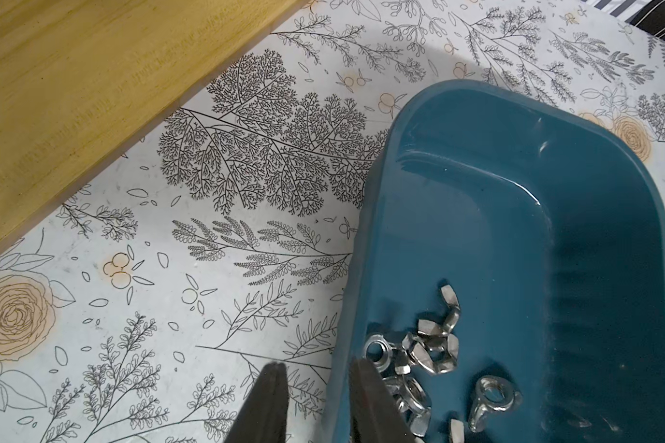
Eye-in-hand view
In this image, the dark teal storage box at (522,249) sits on the gripper's right.
Projected onto the approach axis, the distance from the fingertips to the dark teal storage box at (522,249) comes to 12.0 cm.
